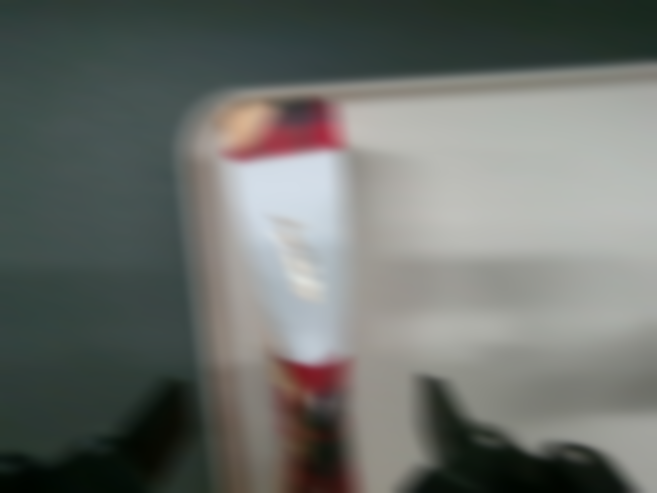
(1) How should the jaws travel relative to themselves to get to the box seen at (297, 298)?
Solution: 0.0 cm left, 3.8 cm up, 1.1 cm back.
